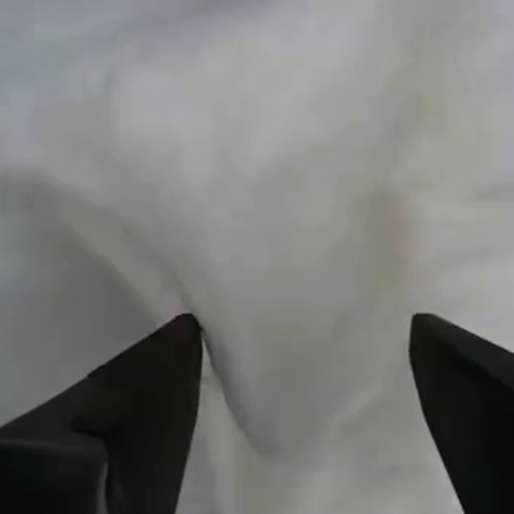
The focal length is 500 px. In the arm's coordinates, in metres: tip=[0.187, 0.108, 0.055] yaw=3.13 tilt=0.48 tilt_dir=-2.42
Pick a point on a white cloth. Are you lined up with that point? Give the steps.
White cloth: pixel (293, 279)
Going straight down, the gripper lands at: (235, 308)
Offset right in the image: about 0.020 m
Offset up in the image: about 0.009 m
Image right, in the arm's axes = (cos(yaw), sin(yaw)) = (cos(3.13), sin(3.13)) = (-1.000, 0.012)
Image up, in the arm's axes = (-sin(yaw), cos(yaw)) = (-0.012, -1.000)
Move = offset right * image right + offset up * image up = 0.020 * (-1.000, 0.012) + 0.009 * (-0.012, -1.000) = (-0.020, -0.009) m
Goal = tip + move = (0.187, 0.108) + (-0.020, -0.009) = (0.167, 0.099) m
Length of the move = sqrt((-0.020)^2 + (-0.009)^2) = 0.022 m
Lined up (within 0.02 m)? 0.022 >= 0.02, so no
